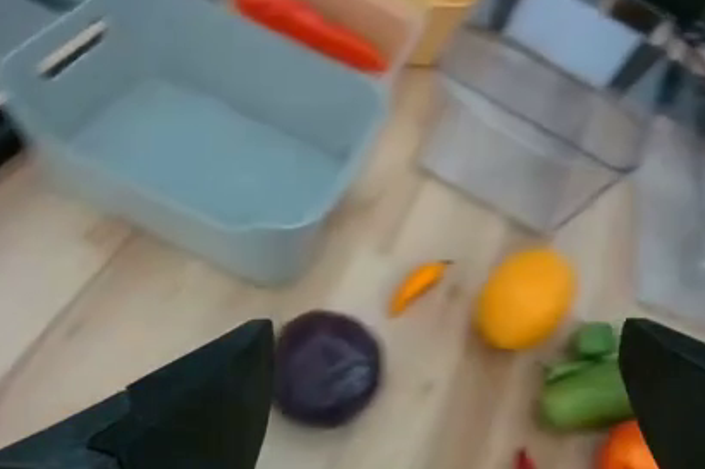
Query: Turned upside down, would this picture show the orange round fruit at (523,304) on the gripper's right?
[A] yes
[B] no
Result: B
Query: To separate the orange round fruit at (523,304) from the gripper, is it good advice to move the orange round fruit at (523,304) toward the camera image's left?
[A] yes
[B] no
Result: B
